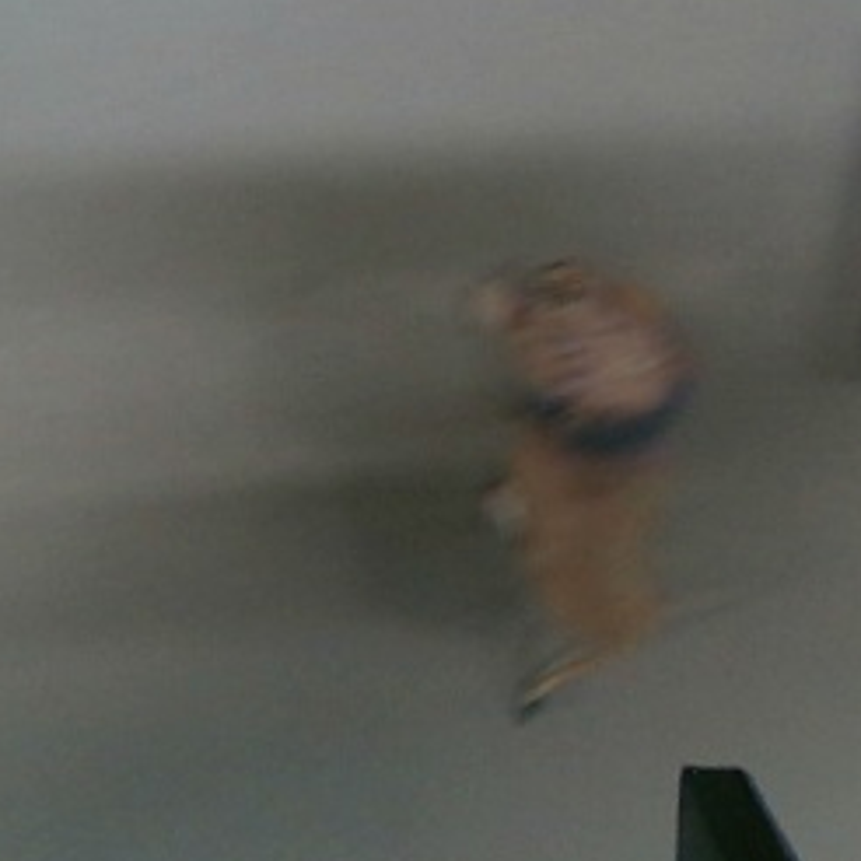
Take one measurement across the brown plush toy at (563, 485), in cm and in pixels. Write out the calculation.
Physical size ≈ 4.3 cm
Edge pixels: (490, 491), (664, 479)
Apparent size = √((664 − 490)² + (491 − 479)²) = 174 px
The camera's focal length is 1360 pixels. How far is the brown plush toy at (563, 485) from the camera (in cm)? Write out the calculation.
Distance = focal length × physical size / apparent size = 1360 × 4.3 / 174 = 33.6 cm
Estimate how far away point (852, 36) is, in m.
0.312
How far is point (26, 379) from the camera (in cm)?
31.1
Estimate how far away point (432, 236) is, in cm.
31.4
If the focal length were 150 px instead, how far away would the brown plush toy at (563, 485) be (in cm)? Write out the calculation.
Distance = focal length × physical size / apparent size = 150 × 4.3 / 174 = 3.7 cm
